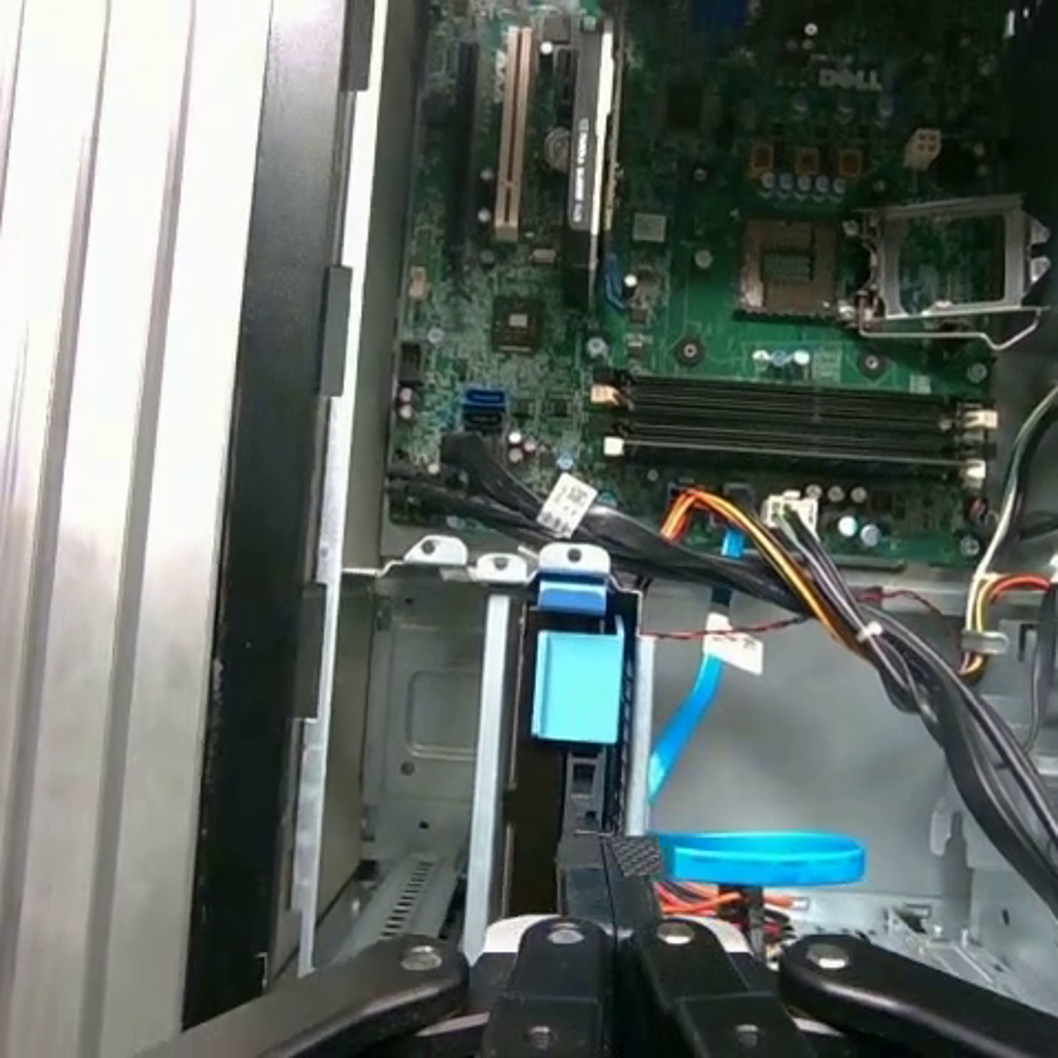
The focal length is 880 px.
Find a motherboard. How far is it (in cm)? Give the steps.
Location: (721, 243)
Edges: (411, 235), (1026, 290)
Apparent span = √((1026 - 411)² + (290 - 235)²) = 617 px
Actual span ≈ 24.5 cm
Distance from the camera = focal length · actual span / apparent span = 880 · 24.5 / 617 = 34.9 cm
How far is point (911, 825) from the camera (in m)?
0.36
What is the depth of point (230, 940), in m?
0.20
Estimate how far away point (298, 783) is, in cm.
20.4
